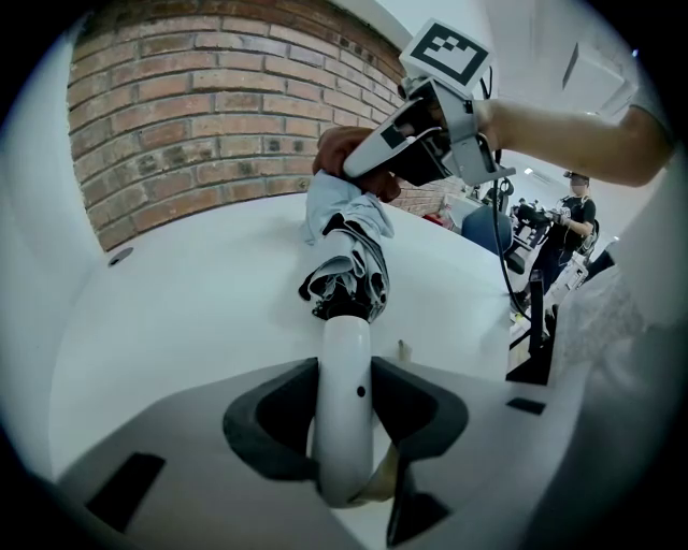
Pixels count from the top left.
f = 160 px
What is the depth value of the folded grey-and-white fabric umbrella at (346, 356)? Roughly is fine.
Along the camera's viewing axis, the folded grey-and-white fabric umbrella at (346, 356) is 92 millimeters out.
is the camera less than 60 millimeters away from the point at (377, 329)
no
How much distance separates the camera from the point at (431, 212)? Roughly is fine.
In camera coordinates, the point at (431, 212) has a depth of 1595 millimeters.
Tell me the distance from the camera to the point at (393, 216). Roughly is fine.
The estimated depth of the point at (393, 216) from the camera is 420 millimeters.
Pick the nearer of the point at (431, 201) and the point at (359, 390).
Between the point at (359, 390) and the point at (431, 201), the nearer to the camera turns out to be the point at (359, 390).
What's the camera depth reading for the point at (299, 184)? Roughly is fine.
Relative to the camera, the point at (299, 184) sits at a depth of 491 millimeters.
